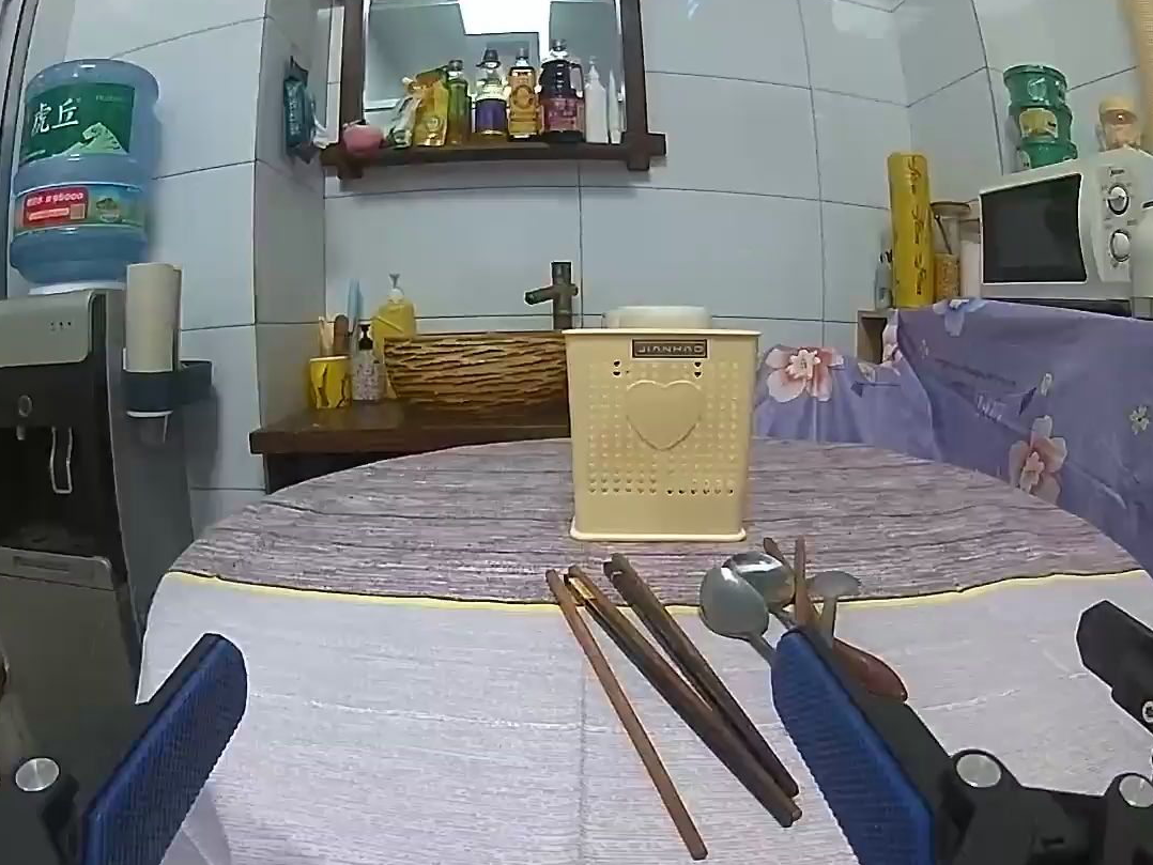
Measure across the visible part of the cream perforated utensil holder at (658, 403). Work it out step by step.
Real size ≈ 13.0 cm
Edges: (571, 435), (749, 435)
Size in pixels = 749 - 571 = 178 px
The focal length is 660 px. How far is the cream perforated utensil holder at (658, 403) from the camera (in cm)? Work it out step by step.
Depth = focal length × real size / size in pixels = 660 × 13.0 / 178 = 48.2 cm
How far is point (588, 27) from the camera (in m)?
1.345
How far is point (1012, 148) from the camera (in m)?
0.960
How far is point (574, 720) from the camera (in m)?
0.261
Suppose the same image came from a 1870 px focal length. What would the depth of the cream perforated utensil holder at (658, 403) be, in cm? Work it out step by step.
Depth = focal length × real size / size in pixels = 1870 × 13.0 / 178 = 136.6 cm
